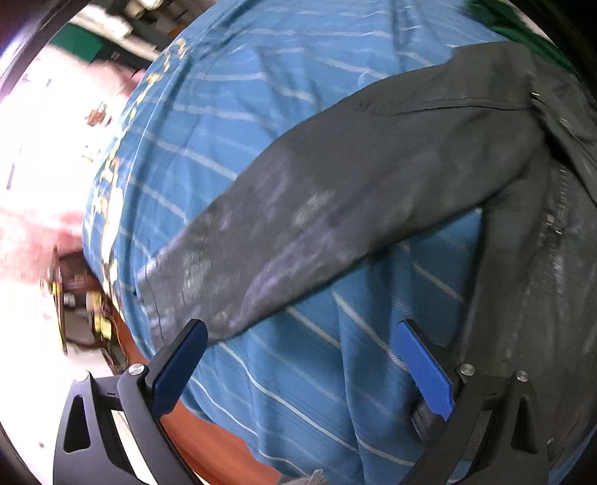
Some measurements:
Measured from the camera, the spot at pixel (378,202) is one hundred thirty-four millimetres away.
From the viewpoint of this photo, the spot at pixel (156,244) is two hundred nineteen millimetres away.
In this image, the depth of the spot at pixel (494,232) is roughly one hundred eleven millimetres.
